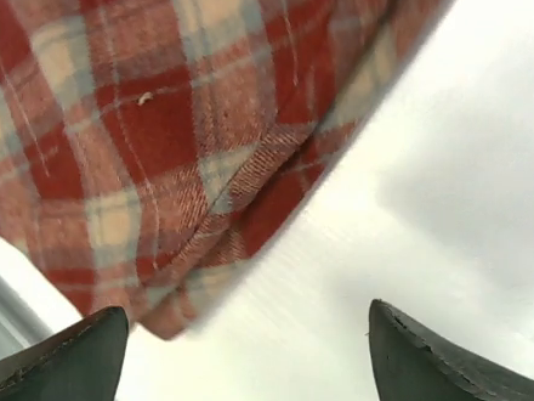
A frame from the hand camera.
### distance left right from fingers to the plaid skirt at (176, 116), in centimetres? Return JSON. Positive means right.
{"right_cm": -3.6}

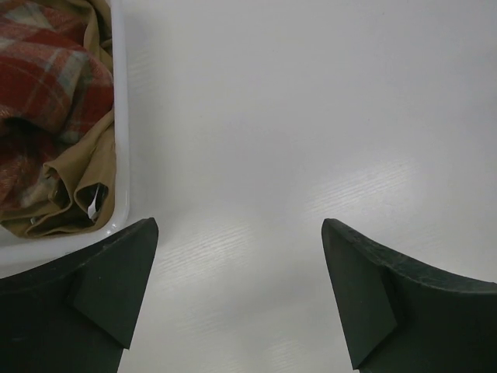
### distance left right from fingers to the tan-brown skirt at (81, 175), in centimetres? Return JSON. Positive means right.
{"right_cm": -15.8}

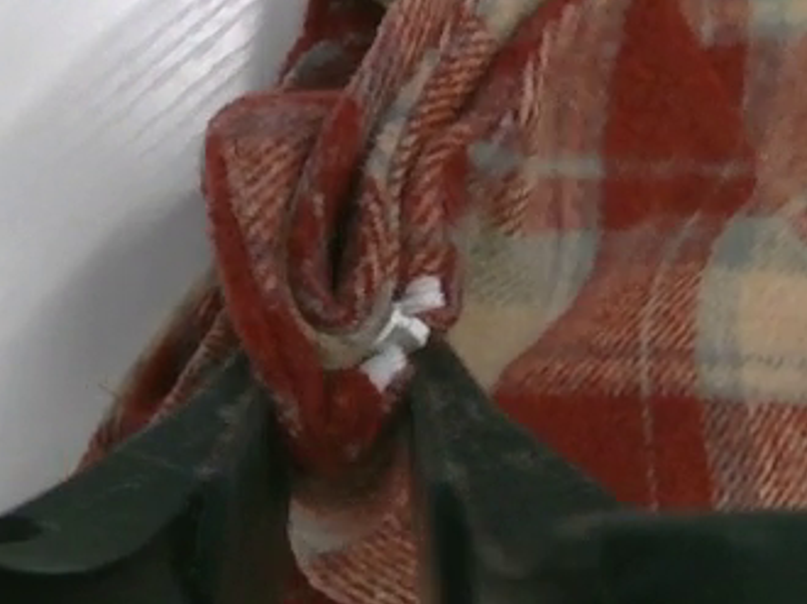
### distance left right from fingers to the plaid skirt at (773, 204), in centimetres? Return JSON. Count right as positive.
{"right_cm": 8.6}

